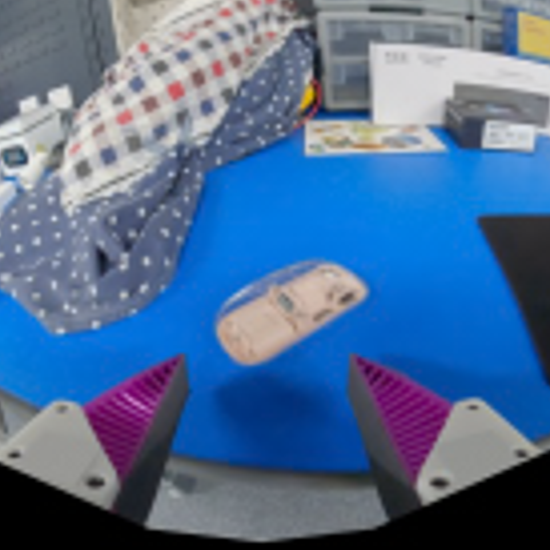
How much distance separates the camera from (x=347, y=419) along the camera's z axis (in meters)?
0.193

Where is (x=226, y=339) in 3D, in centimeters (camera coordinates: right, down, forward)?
(-3.3, 4.6, 24.3)

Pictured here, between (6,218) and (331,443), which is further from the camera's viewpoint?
(6,218)

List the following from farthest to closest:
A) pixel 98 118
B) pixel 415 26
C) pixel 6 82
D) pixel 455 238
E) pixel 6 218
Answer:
pixel 6 82 → pixel 415 26 → pixel 98 118 → pixel 6 218 → pixel 455 238

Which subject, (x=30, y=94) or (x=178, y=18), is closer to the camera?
(x=178, y=18)

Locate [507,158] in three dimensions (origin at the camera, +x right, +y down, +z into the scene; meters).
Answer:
(0.356, -0.160, 0.423)

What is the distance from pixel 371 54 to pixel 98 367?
554 millimetres

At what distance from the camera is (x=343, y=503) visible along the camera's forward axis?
808 mm

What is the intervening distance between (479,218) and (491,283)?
96 millimetres

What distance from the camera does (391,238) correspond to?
0.316 m

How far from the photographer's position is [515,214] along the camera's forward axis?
1.036ft

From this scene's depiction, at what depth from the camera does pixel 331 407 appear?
0.201 metres

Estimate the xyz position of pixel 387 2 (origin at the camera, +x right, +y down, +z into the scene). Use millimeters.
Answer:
(202, -456, 442)

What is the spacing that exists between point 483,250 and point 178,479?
0.876 m

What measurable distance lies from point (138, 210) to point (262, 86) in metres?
0.269

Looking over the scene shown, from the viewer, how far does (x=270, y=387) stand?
8.51 inches

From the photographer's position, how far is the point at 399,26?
18.33 inches

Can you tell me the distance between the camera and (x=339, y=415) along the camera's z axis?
19.6 cm

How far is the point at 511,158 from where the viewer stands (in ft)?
1.382

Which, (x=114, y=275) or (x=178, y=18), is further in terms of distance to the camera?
(x=178, y=18)

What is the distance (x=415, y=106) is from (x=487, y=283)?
38.3 centimetres

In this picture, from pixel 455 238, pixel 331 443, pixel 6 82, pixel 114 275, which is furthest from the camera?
pixel 6 82

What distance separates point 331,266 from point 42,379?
0.251m
